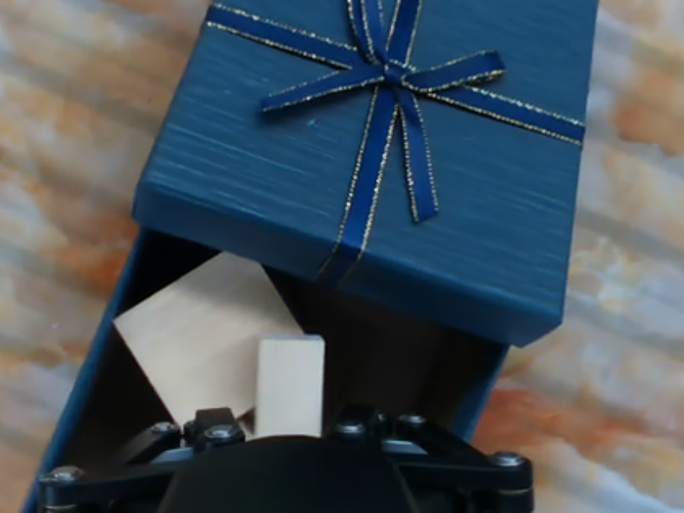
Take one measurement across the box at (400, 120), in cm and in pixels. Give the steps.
True size ≈ 14.8 cm
Edge pixels: (193, 51), (576, 179)
Apparent size = √((576 - 193)² + (179 - 51)²) = 404 px
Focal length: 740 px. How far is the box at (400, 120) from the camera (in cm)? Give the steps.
Depth = focal length × true size / apparent size = 740 × 14.8 / 404 = 27.1 cm
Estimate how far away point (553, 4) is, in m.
0.306
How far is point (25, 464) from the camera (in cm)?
34.9
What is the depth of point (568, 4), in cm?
30.8
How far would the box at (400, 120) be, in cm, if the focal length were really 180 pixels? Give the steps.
Depth = focal length × true size / apparent size = 180 × 14.8 / 404 = 6.6 cm
